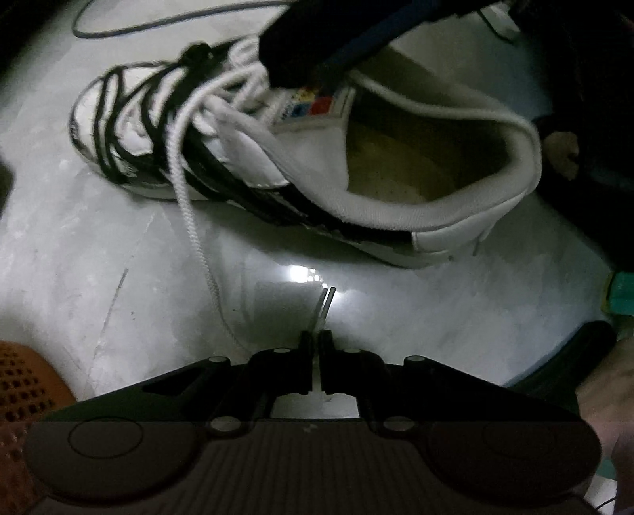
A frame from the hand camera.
Q1. Looking at this photo, what's the depth of the spot at 126,128? Answer in cm. Reply in plain English.
A1. It's roughly 13 centimeters from the lens.

Q2. Work out how much farther the spot at 260,82 lies from the camera than the spot at 140,394 does. Answer in cm. Reply in plain English.
A2. Roughly 4 centimeters.

Q3. Which is the closer of the two, the spot at 85,278 or the spot at 198,137? Reply in plain English.
A3. The spot at 198,137, it seems.

Q4. Roughly how far is the spot at 85,278 from the spot at 428,319 in the actual scene? Answer in cm. Reply in plain English.
A4. approx 27 centimeters

Q5. Any idea how far the spot at 172,214 is from the spot at 260,82? Answer in cm. Reply in plain English.
A5. roughly 13 centimeters

